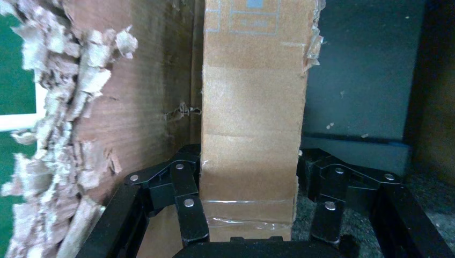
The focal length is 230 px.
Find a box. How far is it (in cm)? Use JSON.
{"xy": [252, 107], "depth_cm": 11.9}
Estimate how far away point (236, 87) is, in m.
0.12
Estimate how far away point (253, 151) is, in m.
0.12
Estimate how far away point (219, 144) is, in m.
0.12
